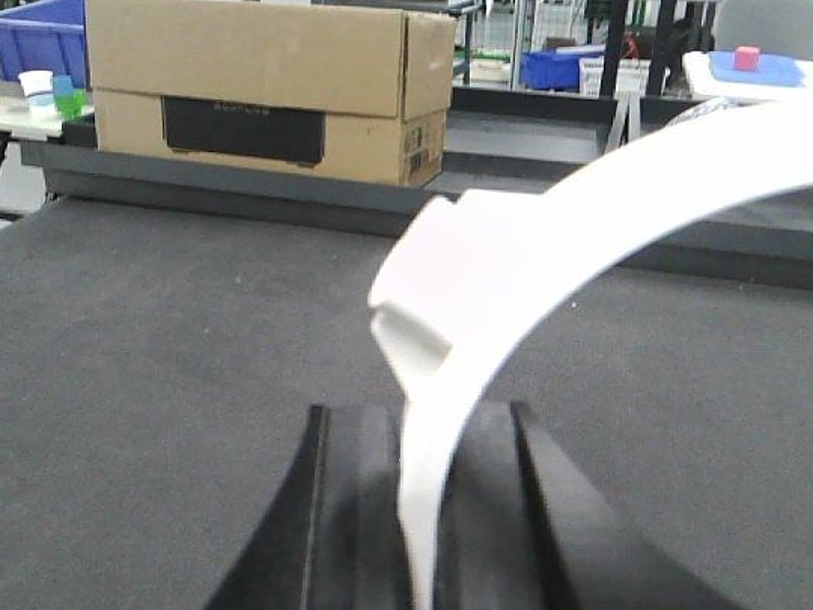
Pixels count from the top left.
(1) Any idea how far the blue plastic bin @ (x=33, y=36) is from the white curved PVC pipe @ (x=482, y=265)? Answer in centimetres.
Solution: 193.8
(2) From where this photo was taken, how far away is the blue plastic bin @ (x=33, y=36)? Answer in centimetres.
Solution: 173.8
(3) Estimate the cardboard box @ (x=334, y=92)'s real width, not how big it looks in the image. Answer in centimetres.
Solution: 22.4
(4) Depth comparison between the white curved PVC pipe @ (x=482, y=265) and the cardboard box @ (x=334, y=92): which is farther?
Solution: cardboard box
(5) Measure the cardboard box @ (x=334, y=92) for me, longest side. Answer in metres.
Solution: 0.530
